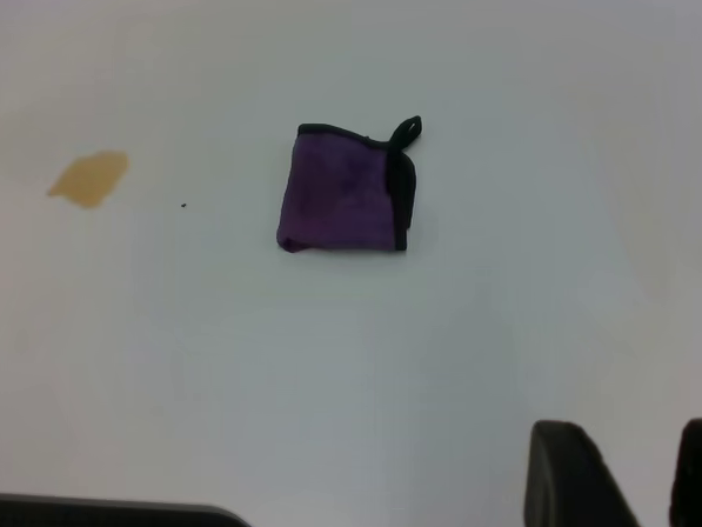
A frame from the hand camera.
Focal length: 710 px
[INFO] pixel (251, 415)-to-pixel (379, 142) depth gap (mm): 124
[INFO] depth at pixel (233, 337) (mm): 525
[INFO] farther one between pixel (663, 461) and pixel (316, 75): pixel (316, 75)
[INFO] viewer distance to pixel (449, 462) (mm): 473
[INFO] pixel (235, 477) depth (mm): 470
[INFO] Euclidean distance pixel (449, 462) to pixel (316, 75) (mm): 379
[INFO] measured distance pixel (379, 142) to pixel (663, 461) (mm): 329
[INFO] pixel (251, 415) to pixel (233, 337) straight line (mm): 63
